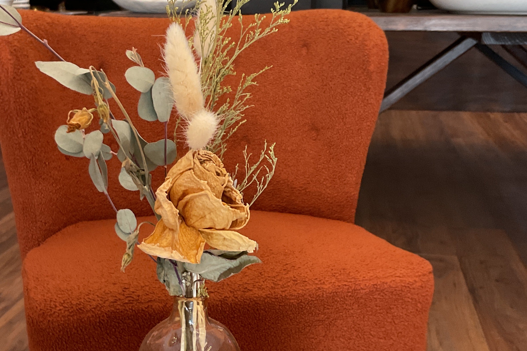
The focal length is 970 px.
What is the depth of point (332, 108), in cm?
186.2
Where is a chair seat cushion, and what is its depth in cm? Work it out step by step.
Pixel: (270, 308)
Endpoints: (30, 332), (427, 311)
Span in pixels = sqrt((427 - 30)**2 + (332 - 311)**2) = 398 px
True span ~ 65.4 cm
Distance from the camera = focal length * true span / span in pixels = 970 * 65.4 / 398 = 159.4 cm
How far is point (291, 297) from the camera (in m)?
1.583
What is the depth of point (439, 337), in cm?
220.9
